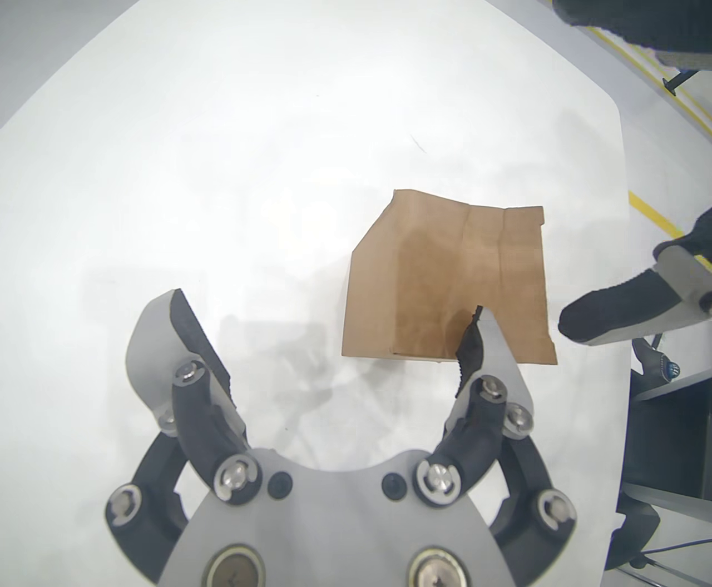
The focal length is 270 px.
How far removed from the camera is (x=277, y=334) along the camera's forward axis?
7.10 inches

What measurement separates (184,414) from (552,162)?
420 millimetres

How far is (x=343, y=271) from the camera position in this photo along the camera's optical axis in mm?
203

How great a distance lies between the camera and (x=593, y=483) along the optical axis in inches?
8.60

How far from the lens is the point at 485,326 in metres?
0.10

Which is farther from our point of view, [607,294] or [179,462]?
[607,294]

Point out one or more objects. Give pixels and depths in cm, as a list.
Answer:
- carton (456, 268): 13.0 cm

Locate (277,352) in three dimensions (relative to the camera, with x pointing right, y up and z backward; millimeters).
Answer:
(-42, -37, -178)

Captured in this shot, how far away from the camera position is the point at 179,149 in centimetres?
19.0

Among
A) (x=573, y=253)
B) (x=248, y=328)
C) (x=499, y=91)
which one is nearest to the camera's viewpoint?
(x=248, y=328)

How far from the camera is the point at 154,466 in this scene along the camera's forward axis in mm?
69

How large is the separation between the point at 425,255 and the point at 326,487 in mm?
101

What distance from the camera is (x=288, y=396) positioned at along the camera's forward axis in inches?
6.84

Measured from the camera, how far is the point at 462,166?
26.1cm

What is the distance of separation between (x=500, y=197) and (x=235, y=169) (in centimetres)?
25.2

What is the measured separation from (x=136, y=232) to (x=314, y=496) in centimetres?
19.4

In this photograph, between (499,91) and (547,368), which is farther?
(499,91)

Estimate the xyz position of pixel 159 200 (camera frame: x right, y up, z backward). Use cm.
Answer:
(-12.5, 6.7, -17.9)
